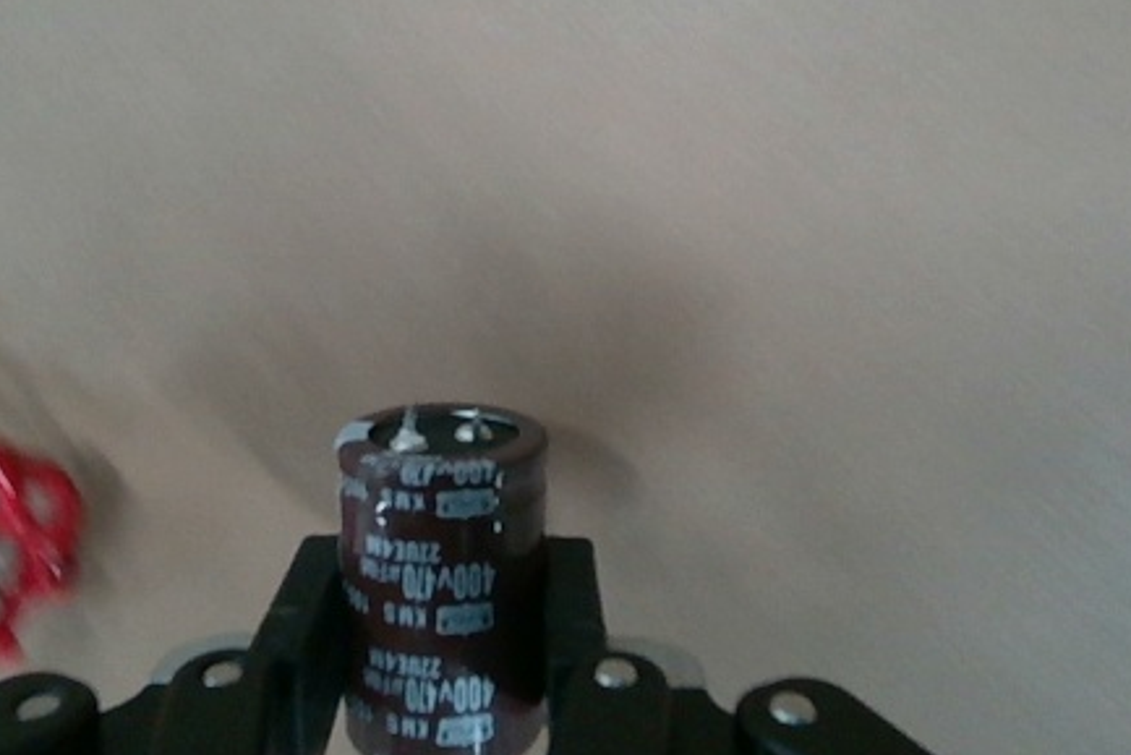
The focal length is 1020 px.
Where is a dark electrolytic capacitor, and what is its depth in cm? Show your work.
Location: (442, 479)
Edge pixels: (348, 593), (541, 593)
Apparent size = 541 - 348 = 193 px
Real size ≈ 2.7 cm
Distance from the camera = focal length · real size / apparent size = 1020 · 2.7 / 193 = 14.3 cm
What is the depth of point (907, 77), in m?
0.15
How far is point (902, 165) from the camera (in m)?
0.16
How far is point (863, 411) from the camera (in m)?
0.16
